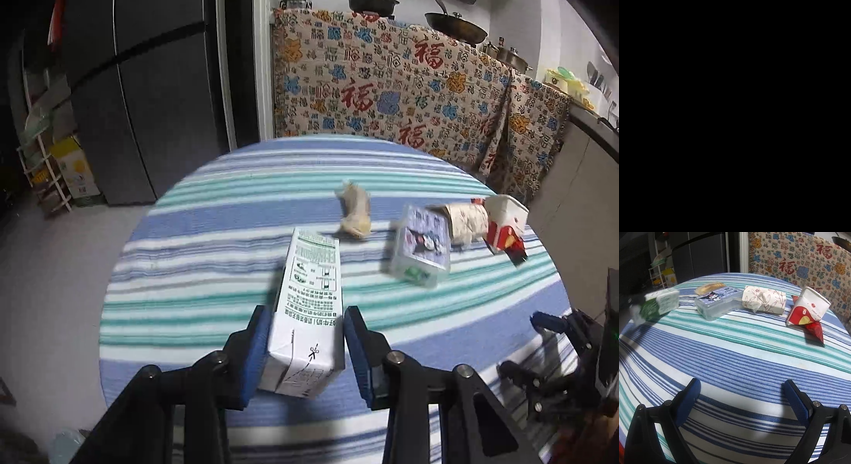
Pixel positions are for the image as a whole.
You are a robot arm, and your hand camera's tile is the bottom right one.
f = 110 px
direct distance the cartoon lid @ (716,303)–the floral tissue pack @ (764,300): 0.085 m
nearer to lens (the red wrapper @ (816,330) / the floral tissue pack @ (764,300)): the red wrapper
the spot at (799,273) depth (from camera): 0.561 m
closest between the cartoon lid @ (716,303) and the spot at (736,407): the spot at (736,407)
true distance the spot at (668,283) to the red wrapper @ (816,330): 2.118 m
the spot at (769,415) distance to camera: 0.094 m
